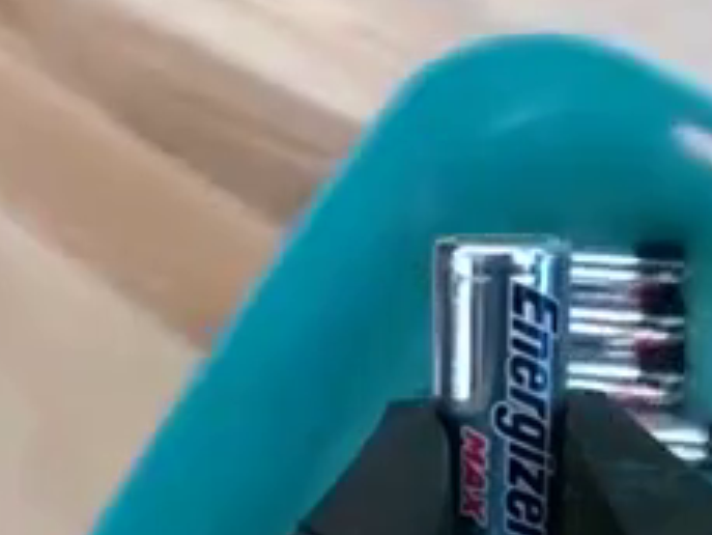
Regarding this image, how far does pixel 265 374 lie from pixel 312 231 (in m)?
0.038

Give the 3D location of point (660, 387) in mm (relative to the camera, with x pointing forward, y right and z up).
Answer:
(249, 75, -30)

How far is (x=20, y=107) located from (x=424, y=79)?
17.9 centimetres

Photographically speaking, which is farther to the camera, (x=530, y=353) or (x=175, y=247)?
(x=175, y=247)

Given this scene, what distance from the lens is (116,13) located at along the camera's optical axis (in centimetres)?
33.1

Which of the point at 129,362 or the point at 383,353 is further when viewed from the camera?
the point at 129,362

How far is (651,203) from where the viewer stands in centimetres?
25.6

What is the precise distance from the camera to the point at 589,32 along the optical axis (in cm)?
28.4

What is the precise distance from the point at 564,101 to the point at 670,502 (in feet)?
0.503

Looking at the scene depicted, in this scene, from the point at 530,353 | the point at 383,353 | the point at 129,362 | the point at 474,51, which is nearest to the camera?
the point at 530,353

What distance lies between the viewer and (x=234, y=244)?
1.004 feet

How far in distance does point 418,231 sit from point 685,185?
0.064 meters

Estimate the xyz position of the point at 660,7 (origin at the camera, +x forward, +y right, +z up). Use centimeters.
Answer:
(27.9, 8.4, 7.2)

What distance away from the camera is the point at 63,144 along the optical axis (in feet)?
1.081

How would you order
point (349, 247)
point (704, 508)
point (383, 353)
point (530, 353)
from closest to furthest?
point (704, 508)
point (530, 353)
point (349, 247)
point (383, 353)

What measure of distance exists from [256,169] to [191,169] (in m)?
0.022

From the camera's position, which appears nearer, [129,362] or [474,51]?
[474,51]

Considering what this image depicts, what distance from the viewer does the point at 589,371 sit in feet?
0.838

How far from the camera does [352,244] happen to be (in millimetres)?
228

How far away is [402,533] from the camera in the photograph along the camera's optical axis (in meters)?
0.075

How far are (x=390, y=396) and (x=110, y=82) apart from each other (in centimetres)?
14.0

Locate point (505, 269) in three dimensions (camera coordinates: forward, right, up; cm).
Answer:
(10.4, 1.5, 0.0)

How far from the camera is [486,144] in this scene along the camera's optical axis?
0.237 meters
